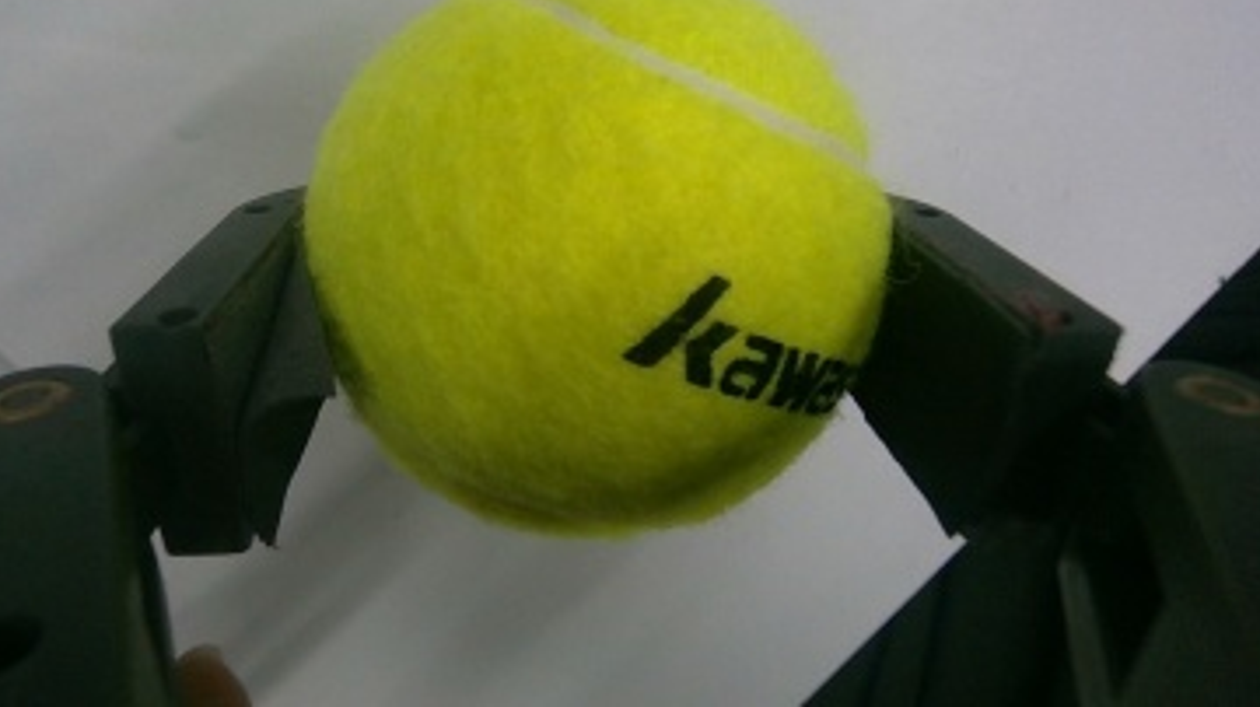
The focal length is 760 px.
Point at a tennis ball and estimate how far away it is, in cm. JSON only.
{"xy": [600, 215], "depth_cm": 5.8}
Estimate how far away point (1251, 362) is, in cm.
24.1
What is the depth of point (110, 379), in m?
0.075
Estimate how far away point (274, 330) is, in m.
0.084
